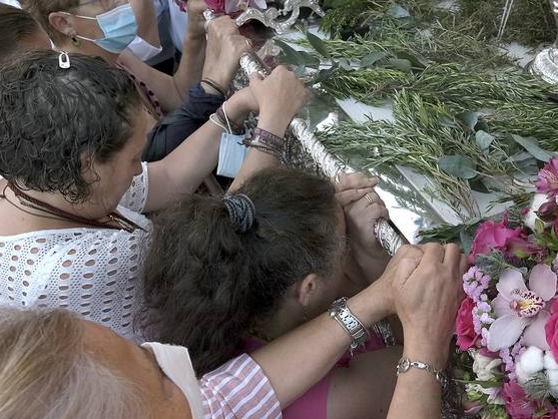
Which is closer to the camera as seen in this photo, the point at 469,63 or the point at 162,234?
the point at 162,234

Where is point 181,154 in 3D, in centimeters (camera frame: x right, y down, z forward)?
(-25, -14, 187)

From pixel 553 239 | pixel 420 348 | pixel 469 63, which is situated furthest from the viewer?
pixel 469 63

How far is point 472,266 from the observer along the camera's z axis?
1021mm

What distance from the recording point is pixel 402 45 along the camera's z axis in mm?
1773

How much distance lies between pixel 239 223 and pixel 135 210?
0.57 meters

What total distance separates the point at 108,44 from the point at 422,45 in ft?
3.46

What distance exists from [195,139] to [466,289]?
3.52 feet

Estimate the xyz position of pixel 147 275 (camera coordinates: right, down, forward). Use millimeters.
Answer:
(-246, 127, 1316)

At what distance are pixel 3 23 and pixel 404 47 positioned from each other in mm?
1013

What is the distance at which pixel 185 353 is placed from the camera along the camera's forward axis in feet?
3.23

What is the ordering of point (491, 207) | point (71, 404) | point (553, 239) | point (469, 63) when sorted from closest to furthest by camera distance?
point (71, 404) < point (553, 239) < point (491, 207) < point (469, 63)

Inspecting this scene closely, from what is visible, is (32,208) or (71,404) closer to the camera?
(71,404)

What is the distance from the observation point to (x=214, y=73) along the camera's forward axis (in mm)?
2021

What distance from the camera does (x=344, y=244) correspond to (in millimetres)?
1374

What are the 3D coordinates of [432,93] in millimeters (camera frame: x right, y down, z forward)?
(357, -264, 1592)

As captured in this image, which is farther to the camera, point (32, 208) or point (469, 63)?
point (469, 63)

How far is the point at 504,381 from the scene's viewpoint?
93cm

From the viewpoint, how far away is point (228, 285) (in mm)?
1233

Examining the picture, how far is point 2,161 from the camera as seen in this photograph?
1.42m

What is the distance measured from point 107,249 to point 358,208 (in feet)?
1.70

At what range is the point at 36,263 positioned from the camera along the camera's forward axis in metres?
1.39

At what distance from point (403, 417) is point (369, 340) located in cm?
33
